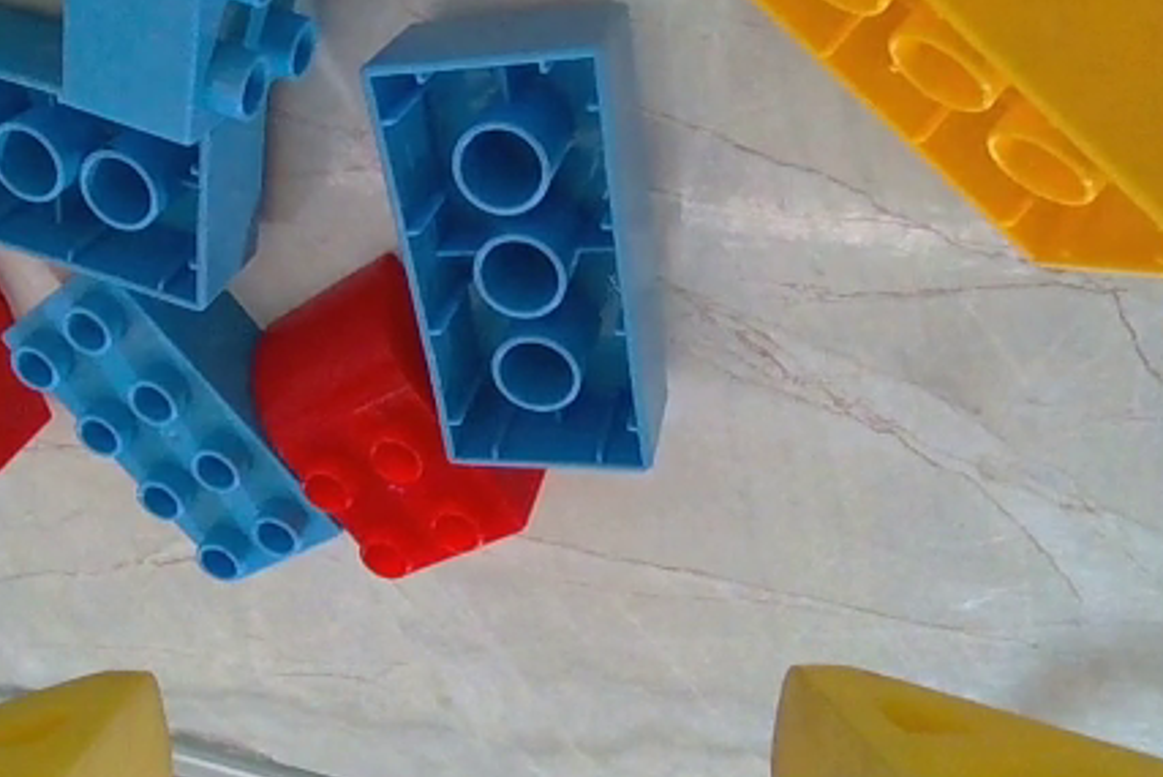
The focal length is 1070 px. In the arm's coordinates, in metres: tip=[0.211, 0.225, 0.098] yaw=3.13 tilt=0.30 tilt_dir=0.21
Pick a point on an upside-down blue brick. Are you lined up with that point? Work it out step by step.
Upside-down blue brick: at (518, 238)
Where the gripper would land: (609, 322)
Gap right in the picture ≈ -0.011 m
Gap up in the picture ≈ 0.015 m
Picture right, in the arm's axes = (cos(yaw), sin(yaw)) = (cos(3.13), sin(3.13)) = (-1.000, 0.012)
Picture up, in the arm's axes = (-sin(yaw), cos(yaw)) = (-0.012, -1.000)
Move = gap right × picture right + gap up × picture up = -0.011 × (-1.000, 0.012) + 0.015 × (-0.012, -1.000) = (0.011, -0.015) m
Target = tip + move = (0.211, 0.225) + (0.011, -0.015) = (0.222, 0.210) m
Length of the move = √(0.011² + (-0.015)²) = 0.019 m
Lined up (within 0.02 m)? 0.019 < 0.02, so yes
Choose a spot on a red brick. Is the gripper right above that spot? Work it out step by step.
Red brick: at (382, 440)
Where the gripper would land: (609, 322)
Gap right in the picture ≈ -0.034 m
Gap up in the picture ≈ -0.023 m
Picture right, in the arm's axes = (cos(yaw), sin(yaw)) = (cos(3.13), sin(3.13)) = (-1.000, 0.012)
Picture up, in the arm's axes = (-sin(yaw), cos(yaw)) = (-0.012, -1.000)
Move = gap right × picture right + gap up × picture up = -0.034 × (-1.000, 0.012) + (-0.023) × (-0.012, -1.000) = (0.034, 0.023) m
Target = tip + move = (0.211, 0.225) + (0.034, 0.023) = (0.245, 0.248) m
Length of the move = √(0.034² + 0.023²) = 0.041 m
Lined up (within 0.02 m)? 0.041 ≥ 0.02, so no
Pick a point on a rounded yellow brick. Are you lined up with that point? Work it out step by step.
Rounded yellow brick: at (1011, 47)
Where the gripper would land: (609, 322)
Gap right in the picture ≈ 0.039 m
Gap up in the picture ≈ 0.047 m
Picture right, in the arm's axes = (cos(yaw), sin(yaw)) = (cos(3.13), sin(3.13)) = (-1.000, 0.012)
Picture up, in the arm's axes = (-sin(yaw), cos(yaw)) = (-0.012, -1.000)
Move = gap right × picture right + gap up × picture up = 0.039 × (-1.000, 0.012) + 0.047 × (-0.012, -1.000) = (-0.040, -0.047) m
Target = tip + move = (0.211, 0.225) + (-0.040, -0.047) = (0.171, 0.178) m
Length of the move = √((-0.040)² + (-0.047)²) = 0.062 m
Lined up (within 0.02 m)? 0.062 ≥ 0.02, so no
